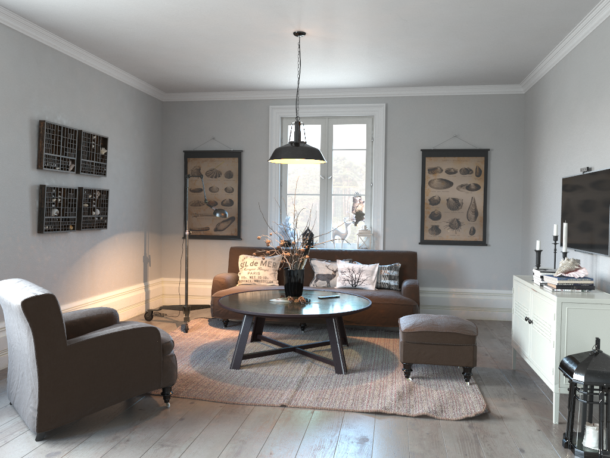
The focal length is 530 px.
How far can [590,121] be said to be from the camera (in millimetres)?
4060

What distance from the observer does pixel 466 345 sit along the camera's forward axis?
377cm

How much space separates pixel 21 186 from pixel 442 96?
15.0 feet

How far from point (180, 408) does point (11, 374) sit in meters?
1.05

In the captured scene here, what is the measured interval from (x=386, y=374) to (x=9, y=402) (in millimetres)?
2592

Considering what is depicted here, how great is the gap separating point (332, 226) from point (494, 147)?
2.14 m

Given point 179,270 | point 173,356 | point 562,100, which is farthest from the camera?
point 179,270

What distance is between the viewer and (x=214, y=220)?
22.2ft

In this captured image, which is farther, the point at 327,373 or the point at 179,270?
the point at 179,270

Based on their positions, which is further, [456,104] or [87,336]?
[456,104]

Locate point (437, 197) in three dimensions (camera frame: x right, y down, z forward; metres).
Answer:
(1.58, -0.34, 6.28)

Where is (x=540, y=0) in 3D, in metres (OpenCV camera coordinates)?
(1.64, -1.57, 3.69)

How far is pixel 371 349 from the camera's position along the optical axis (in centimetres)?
474

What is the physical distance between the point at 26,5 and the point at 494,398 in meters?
4.37

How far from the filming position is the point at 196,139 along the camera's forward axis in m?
6.81

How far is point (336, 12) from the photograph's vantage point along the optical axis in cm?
396

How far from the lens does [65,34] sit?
4.54 metres

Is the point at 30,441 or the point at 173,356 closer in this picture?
the point at 30,441

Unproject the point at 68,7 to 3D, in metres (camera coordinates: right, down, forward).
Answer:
(-1.76, -1.62, 3.94)

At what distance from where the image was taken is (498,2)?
3738 mm

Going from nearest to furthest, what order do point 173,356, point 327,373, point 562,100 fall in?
point 173,356, point 327,373, point 562,100

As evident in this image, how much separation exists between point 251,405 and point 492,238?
13.0 feet

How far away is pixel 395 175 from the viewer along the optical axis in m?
6.40
